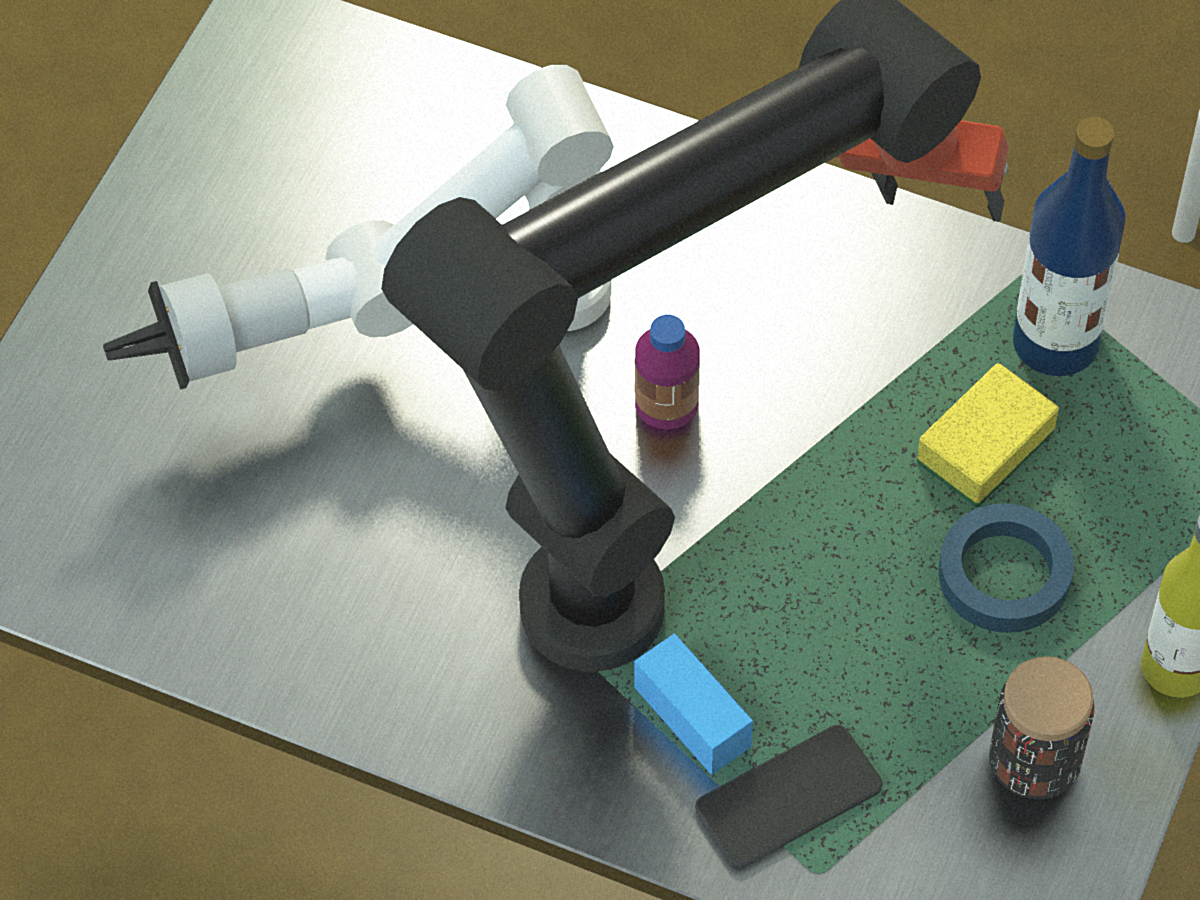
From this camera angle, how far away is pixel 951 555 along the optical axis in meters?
2.882

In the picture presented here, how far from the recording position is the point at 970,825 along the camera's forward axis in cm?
278.0

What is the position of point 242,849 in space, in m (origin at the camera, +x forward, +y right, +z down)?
(3.758, -0.388, 0.434)

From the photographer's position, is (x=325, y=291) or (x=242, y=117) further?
(x=242, y=117)

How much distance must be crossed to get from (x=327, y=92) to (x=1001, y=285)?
642mm

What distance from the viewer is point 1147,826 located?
2.778 m

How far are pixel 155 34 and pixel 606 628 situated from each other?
68.83 inches

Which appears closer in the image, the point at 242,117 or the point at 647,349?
the point at 647,349

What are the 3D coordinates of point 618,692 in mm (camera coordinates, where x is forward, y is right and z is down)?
(2846, 15, 199)

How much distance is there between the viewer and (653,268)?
306.8cm

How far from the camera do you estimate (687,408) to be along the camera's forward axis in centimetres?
296.2

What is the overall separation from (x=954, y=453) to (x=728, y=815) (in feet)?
1.237

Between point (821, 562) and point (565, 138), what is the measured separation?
1.380ft

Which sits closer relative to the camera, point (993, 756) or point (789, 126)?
point (789, 126)

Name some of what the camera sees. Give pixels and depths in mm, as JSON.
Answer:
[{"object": "jar", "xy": [1041, 728], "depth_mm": 2696}, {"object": "bottle", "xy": [1071, 260], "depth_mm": 2855}]

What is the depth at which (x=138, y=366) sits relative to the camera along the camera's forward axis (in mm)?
3018

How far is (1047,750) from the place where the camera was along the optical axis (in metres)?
2.711

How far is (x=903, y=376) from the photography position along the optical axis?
300.4 centimetres
